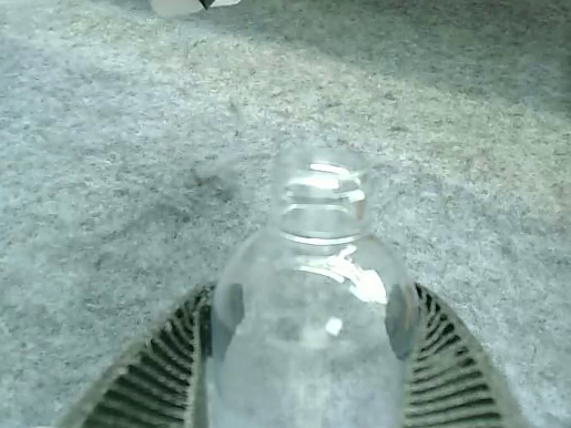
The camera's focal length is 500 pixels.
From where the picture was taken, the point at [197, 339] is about 0.11 meters away.
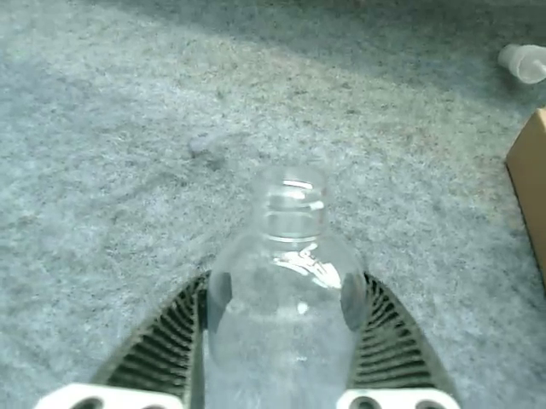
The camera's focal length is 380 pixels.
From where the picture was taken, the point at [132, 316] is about 0.18 meters away.
